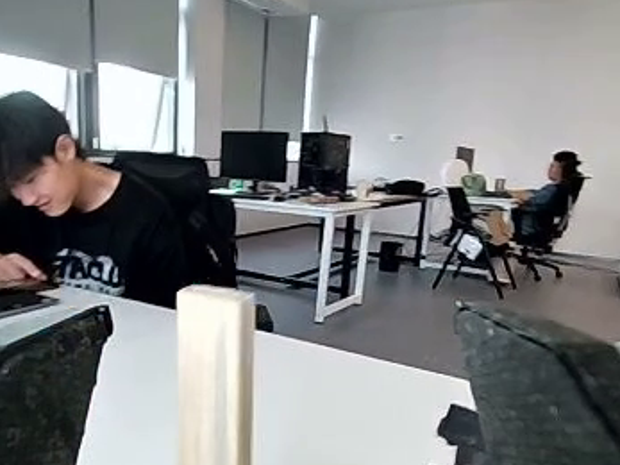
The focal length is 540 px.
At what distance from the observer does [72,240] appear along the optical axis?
1.046 meters

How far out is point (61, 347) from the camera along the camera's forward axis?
0.256 ft

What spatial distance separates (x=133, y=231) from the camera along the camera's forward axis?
3.469 ft

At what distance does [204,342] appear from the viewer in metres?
0.233

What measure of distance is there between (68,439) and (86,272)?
3.427 ft

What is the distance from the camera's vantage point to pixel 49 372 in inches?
2.88

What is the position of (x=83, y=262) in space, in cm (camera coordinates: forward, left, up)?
(104.0, 45.1, -5.8)

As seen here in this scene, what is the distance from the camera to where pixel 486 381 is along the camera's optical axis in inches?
3.39

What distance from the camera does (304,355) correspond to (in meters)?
0.758

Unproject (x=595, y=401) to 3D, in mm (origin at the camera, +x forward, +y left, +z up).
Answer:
(64, -33, -19)

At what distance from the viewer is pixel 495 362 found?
0.275ft

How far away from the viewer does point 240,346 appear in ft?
0.761

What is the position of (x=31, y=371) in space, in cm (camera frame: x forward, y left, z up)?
(6.8, 3.7, -1.8)
